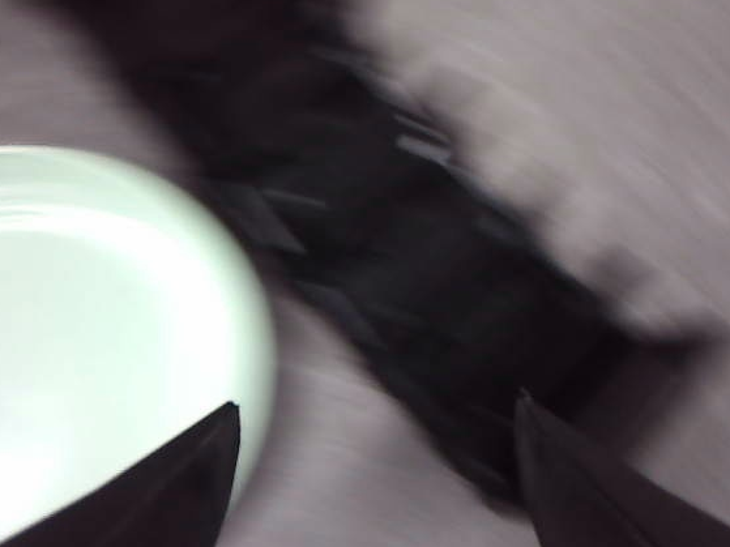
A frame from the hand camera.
| the green plate at x=81, y=334 depth value | 27 cm. |
| the rack at x=432, y=295 depth value | 29 cm. |
| point x=400, y=533 depth value | 28 cm. |
